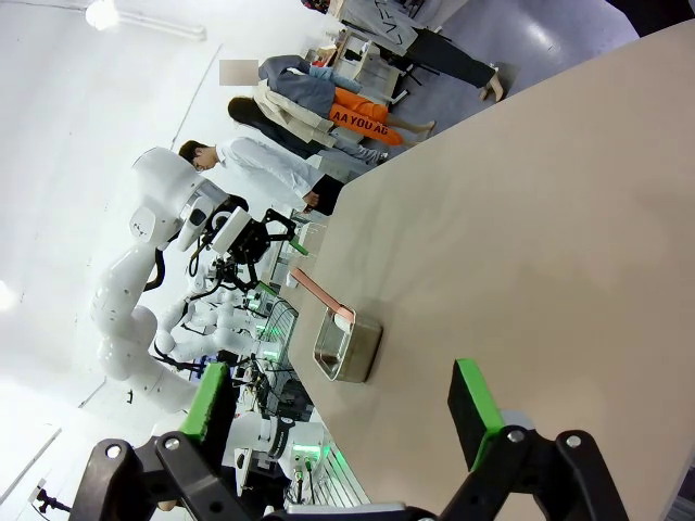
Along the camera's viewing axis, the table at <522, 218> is 40.2 cm out.
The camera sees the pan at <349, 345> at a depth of 60.9 cm.
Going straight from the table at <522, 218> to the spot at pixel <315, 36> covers 441.2 cm.
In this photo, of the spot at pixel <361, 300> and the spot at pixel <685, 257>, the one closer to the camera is the spot at pixel <685, 257>.
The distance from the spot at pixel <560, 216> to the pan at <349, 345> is 37.6 cm.
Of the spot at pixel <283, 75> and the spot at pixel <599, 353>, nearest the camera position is the spot at pixel <599, 353>.
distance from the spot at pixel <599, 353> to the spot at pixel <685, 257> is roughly 10.1 cm
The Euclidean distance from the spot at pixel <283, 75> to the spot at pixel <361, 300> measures 224.4 cm.
